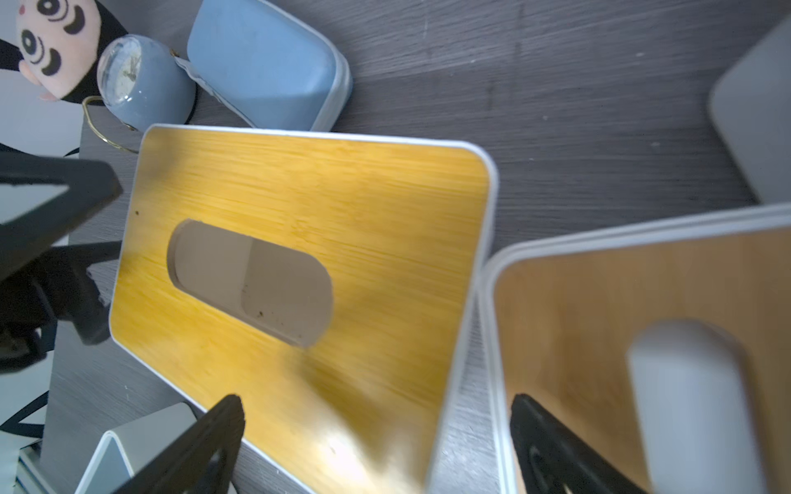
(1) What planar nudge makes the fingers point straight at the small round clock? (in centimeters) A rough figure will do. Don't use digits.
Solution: Left twenty-four centimetres; up ten centimetres
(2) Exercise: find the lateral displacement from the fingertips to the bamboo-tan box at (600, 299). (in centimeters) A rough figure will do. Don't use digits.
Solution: Right eight centimetres
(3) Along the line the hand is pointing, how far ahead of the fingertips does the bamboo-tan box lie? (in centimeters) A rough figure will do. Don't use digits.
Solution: Two centimetres
